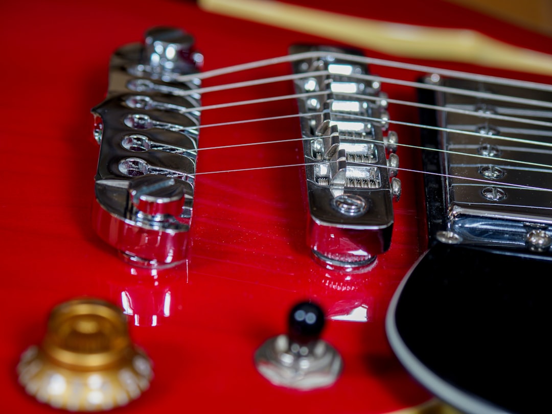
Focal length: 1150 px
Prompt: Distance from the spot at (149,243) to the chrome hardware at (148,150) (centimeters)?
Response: Straight line: 4.2 centimeters.

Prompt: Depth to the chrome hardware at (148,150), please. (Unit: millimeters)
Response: Approximately 340 millimeters.

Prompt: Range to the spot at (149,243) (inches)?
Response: Looks like 12.1 inches.

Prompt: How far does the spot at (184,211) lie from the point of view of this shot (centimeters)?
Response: Approximately 31.6 centimeters.

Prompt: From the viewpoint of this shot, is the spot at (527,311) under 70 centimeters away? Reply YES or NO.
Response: YES.

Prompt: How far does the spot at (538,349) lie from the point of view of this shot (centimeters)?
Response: Approximately 28.4 centimeters.

